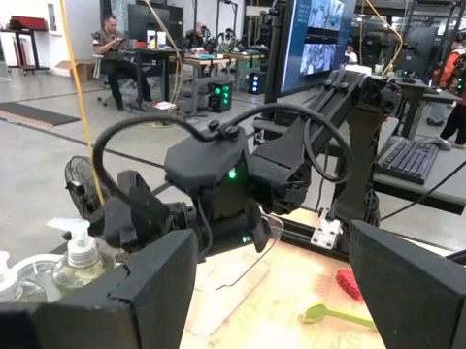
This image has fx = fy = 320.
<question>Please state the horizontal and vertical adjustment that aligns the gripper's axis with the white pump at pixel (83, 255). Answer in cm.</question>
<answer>To center the white pump at pixel (83, 255) on the tool axis, the gripper moves 17.7 centimeters to the left and 13.6 centimeters down.</answer>
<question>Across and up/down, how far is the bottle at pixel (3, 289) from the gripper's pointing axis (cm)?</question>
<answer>The alignment correction needed for the bottle at pixel (3, 289) in the end effector's frame is 21.9 centimeters to the left and 13.1 centimeters down.</answer>
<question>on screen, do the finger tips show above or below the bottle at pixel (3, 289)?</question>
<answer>In the image, the finger tips are above the bottle at pixel (3, 289).</answer>
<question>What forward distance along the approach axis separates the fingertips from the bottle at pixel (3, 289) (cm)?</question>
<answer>Roughly 12.6 centimeters ahead of the tips.</answer>
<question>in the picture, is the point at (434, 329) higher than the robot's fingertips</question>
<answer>No.</answer>
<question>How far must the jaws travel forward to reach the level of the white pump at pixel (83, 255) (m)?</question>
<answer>Roughly 0.187 meters ahead of the tips.</answer>
